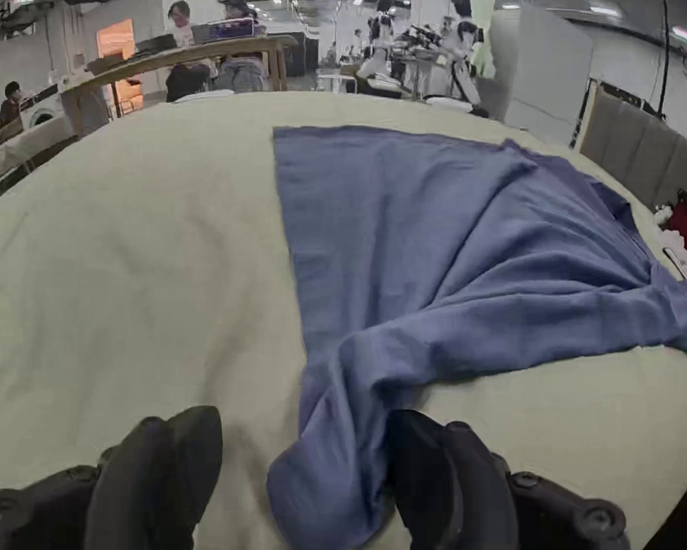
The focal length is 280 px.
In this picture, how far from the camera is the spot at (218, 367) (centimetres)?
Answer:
I'd say 12.3 cm.
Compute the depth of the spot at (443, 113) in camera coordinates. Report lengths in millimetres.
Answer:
It's 747 mm away.
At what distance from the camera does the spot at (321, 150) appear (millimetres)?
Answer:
The depth is 332 mm.
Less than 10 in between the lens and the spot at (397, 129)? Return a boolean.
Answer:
False
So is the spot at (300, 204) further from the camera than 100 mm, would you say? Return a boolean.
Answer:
True
